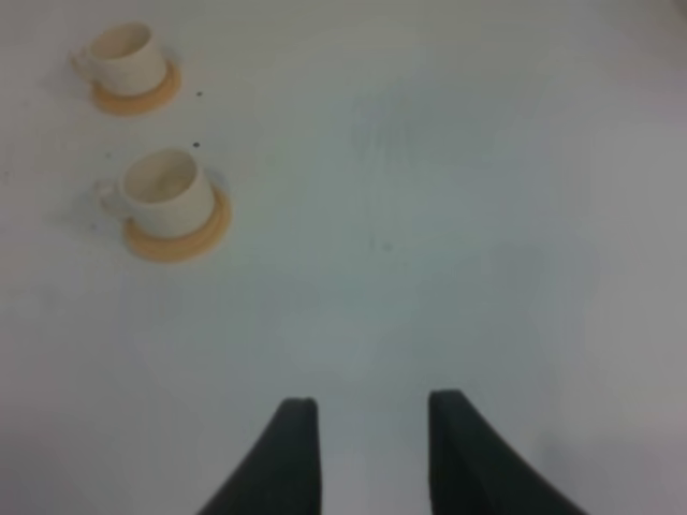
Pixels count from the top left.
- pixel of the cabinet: No cabinet in view
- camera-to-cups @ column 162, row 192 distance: 48.0 cm
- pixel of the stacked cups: Not in the image
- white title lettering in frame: NO
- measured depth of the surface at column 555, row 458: 36.1 cm
